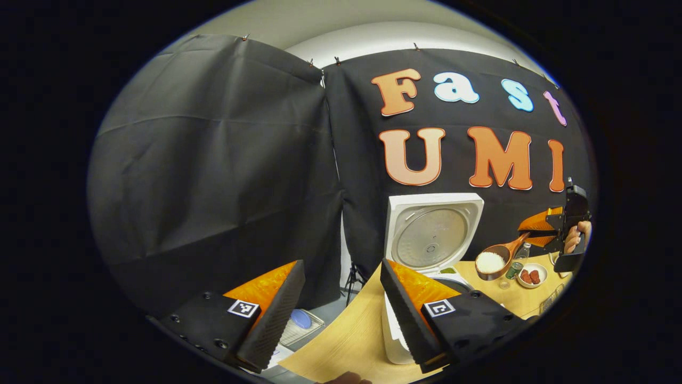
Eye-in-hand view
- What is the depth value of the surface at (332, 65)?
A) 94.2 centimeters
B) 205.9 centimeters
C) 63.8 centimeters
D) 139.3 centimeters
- A)
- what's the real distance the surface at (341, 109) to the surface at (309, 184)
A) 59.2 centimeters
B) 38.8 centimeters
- A)
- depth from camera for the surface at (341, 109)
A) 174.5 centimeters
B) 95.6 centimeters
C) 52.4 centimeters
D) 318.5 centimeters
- B)
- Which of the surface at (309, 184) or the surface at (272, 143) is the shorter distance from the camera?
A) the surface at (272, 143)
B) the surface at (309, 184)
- A)
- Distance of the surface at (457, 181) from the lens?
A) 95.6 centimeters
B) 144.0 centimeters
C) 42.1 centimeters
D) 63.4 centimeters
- D)
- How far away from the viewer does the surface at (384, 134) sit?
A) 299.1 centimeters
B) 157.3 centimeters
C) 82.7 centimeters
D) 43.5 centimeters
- C)
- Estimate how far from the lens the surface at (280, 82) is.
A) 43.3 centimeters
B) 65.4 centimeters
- B)
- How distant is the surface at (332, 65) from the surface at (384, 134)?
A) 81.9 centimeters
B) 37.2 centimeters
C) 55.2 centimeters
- A)
